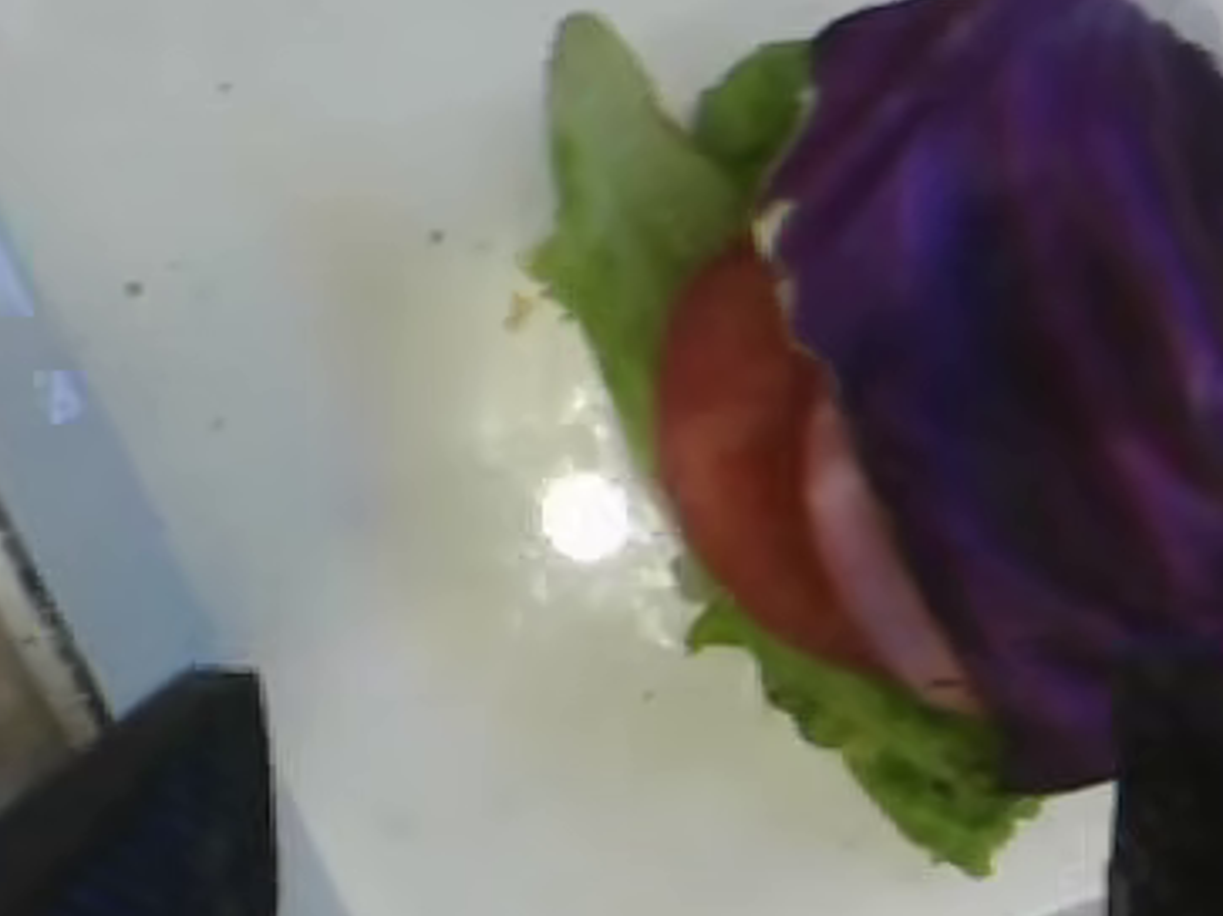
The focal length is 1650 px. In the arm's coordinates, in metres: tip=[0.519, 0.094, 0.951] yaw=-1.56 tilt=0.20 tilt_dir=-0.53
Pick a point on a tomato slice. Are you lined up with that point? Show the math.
Tomato slice: pixel (732, 456)
Going straight down, the gripper lands at: (599, 437)
Gap right in the image: about 0.014 m
Gap up in the image: about 0.005 m
Image right, in the arm's axes = (cos(yaw), sin(yaw)) = (cos(-1.56), sin(-1.56)) = (0.011, -1.000)
Image up, in the arm's axes = (-sin(yaw), cos(yaw)) = (1.000, 0.011)
Move = gap right * image right + gap up * image up = 0.014 * (0.011, -1.000) + 0.005 * (1.000, 0.011) = (0.005, -0.014) m
New position = tip + move = (0.519, 0.094) + (0.005, -0.014) = (0.524, 0.080) m
Length of the move = sqrt(0.005^2 + (-0.014)^2) = 0.015 m
Lined up (within 0.02 m)? 0.015 < 0.02, so yes
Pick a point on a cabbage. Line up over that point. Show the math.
Cabbage: pixel (1086, 345)
Going straight down, the gripper lands at: (599, 437)
Gap right in the image: about 0.050 m
Gap up in the image: about 0.021 m
Image right, in the arm's axes = (cos(yaw), sin(yaw)) = (cos(-1.56), sin(-1.56)) = (0.011, -1.000)
Image up, in the arm's axes = (-sin(yaw), cos(yaw)) = (1.000, 0.011)
Move = gap right * image right + gap up * image up = 0.050 * (0.011, -1.000) + 0.021 * (1.000, 0.011) = (0.022, -0.050) m
New position = tip + move = (0.519, 0.094) + (0.022, -0.050) = (0.541, 0.044) m
Length of the move = sqrt(0.022^2 + (-0.050)^2) = 0.055 m
Already lined up (within 0.02 m)? 0.055 >= 0.02, so no
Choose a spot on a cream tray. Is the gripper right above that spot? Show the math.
Cream tray: pixel (449, 786)
Going straight down, the gripper lands at: (599, 437)
Gap right in the image: about -0.023 m
Gap up in the image: about -0.053 m
Image right, in the arm's axes = (cos(yaw), sin(yaw)) = (cos(-1.56), sin(-1.56)) = (0.011, -1.000)
Image up, in the arm's axes = (-sin(yaw), cos(yaw)) = (1.000, 0.011)
Move = gap right * image right + gap up * image up = -0.023 * (0.011, -1.000) + (-0.053) * (1.000, 0.011) = (-0.053, 0.022) m
New position = tip + move = (0.519, 0.094) + (-0.053, 0.022) = (0.466, 0.116) m
Length of the move = sqrt((-0.053)^2 + 0.022^2) = 0.057 m
Lined up (within 0.02 m)? 0.057 >= 0.02, so no
